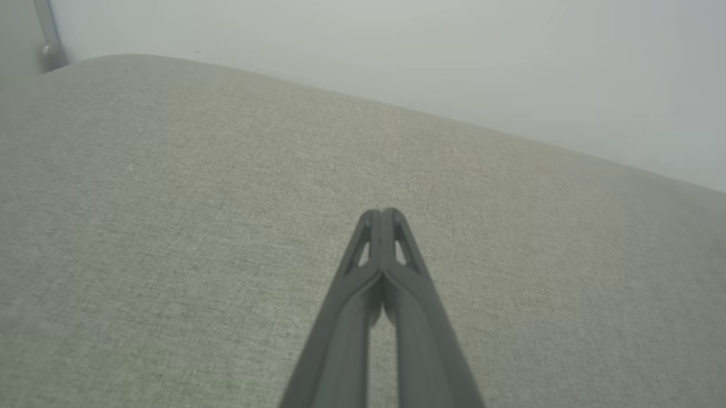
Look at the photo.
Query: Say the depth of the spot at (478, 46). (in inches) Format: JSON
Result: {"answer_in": 23.2}
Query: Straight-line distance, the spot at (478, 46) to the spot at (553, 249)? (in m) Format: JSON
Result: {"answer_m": 0.446}
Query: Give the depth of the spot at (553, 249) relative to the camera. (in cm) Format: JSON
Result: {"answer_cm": 27.4}
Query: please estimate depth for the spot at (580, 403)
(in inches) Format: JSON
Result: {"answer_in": 7.4}
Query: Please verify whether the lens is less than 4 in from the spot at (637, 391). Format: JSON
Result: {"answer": false}
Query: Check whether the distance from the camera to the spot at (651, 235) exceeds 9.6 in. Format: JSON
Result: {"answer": true}
